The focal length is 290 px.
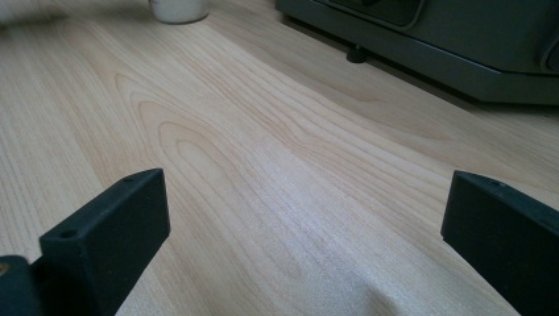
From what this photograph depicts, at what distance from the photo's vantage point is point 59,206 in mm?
179

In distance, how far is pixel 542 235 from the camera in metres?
0.07

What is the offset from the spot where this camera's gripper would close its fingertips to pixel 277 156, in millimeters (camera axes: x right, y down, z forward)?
(-10, -8, 104)

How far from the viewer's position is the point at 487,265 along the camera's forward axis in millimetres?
80

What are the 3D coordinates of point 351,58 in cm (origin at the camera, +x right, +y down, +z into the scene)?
(8.3, -11.5, 33.0)

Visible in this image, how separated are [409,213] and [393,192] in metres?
0.02

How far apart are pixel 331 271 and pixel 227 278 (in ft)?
0.18

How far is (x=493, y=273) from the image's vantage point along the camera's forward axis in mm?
78

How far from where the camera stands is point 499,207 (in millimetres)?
75

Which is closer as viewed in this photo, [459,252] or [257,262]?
[459,252]

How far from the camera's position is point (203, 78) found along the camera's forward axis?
0.30 meters

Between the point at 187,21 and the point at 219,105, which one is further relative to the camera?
the point at 187,21

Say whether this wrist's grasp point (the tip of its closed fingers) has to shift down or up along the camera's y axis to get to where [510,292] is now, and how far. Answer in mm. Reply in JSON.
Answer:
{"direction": "down", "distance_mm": 29}

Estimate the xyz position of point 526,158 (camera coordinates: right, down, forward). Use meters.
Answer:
(0.192, 0.001, 0.221)

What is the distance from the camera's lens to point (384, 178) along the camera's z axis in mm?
203

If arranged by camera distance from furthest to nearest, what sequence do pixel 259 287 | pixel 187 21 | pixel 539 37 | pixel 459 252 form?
pixel 187 21
pixel 539 37
pixel 259 287
pixel 459 252

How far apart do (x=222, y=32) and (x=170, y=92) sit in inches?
6.33

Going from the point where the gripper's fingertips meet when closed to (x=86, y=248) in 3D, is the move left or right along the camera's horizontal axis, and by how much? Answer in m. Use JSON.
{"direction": "left", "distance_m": 0.048}

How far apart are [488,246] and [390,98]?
22.2 centimetres

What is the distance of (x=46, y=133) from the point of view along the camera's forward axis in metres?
0.23

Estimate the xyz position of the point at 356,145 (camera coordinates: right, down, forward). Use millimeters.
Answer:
(62, -10, 228)

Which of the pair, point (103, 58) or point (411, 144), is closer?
point (411, 144)

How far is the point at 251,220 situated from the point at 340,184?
6.6cm

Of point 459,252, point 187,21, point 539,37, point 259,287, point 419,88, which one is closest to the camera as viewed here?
point 459,252

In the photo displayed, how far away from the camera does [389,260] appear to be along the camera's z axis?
159mm

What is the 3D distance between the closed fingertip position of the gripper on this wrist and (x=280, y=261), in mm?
68

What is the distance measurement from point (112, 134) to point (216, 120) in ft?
0.27
